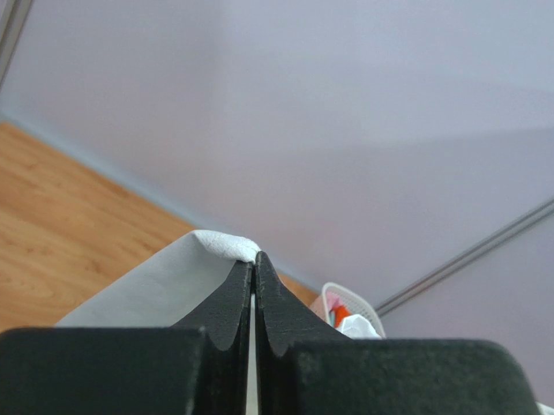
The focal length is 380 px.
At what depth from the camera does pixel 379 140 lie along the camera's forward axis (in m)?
0.86

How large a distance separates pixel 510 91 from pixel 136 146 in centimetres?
81.5

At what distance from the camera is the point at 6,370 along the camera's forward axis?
0.097ft

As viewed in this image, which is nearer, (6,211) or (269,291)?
(269,291)

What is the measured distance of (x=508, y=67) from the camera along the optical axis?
0.79 meters

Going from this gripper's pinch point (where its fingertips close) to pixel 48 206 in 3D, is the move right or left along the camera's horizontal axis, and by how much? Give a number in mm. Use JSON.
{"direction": "left", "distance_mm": 423}

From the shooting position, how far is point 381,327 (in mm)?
1140

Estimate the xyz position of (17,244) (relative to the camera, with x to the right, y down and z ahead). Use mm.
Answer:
(-434, 61, 595)

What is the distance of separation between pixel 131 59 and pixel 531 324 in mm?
1107

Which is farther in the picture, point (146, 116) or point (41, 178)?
point (146, 116)

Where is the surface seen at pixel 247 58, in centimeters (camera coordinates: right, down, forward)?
(-5.9, -29.1, 72.8)

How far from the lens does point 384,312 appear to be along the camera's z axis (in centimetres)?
123.2

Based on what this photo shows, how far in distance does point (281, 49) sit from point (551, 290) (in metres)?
0.87

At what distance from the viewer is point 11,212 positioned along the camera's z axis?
0.62m

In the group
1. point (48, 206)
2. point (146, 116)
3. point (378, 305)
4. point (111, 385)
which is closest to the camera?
point (111, 385)

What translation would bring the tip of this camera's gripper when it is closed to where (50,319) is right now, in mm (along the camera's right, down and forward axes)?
(-343, 154, 409)

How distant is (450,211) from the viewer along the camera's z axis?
3.322 feet

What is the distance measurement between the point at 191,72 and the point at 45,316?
20.07 inches

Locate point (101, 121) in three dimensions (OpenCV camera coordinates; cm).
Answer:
(-37.7, -18.5, 78.1)

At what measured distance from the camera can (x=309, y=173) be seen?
35.70 inches

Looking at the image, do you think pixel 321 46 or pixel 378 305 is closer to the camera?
pixel 321 46

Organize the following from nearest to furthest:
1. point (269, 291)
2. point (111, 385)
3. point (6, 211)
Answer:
point (111, 385), point (269, 291), point (6, 211)

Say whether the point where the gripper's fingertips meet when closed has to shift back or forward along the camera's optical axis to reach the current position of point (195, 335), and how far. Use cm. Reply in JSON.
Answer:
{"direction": "back", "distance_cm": 11.6}

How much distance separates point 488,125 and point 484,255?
0.41 m

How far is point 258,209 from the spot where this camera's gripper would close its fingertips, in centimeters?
81.4

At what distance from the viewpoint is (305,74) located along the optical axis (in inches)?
29.84

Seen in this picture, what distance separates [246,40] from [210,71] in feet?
0.30
